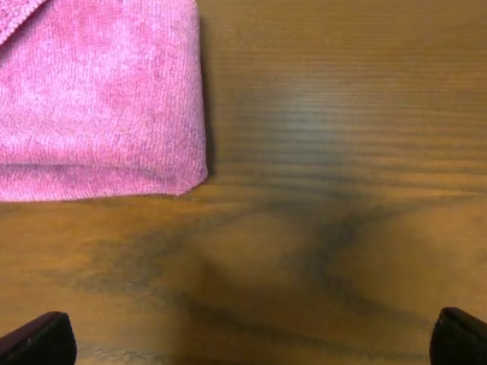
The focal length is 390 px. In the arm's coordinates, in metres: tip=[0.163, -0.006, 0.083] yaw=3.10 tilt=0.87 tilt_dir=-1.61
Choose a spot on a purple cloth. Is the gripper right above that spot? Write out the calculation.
Purple cloth: pixel (57, 118)
Going straight down, the gripper lands at: (242, 345)
Error right in the picture ≈ -0.095 m
Error up in the picture ≈ 0.104 m
Picture right, in the arm's axes = (cos(yaw), sin(yaw)) = (cos(3.10), sin(3.10)) = (-0.999, 0.042)
Picture up, in the arm's axes = (-sin(yaw), cos(yaw)) = (-0.042, -0.999)
Move = error right × picture right + error up × picture up = -0.095 × (-0.999, 0.042) + 0.104 × (-0.042, -0.999) = (0.091, -0.108) m
Goal = tip + move = (0.163, -0.006) + (0.091, -0.108) = (0.254, -0.114) m
Length of the move = √(0.091² + (-0.108)²) = 0.141 m
Lined up (within 0.02 m)? 0.141 ≥ 0.02, so no
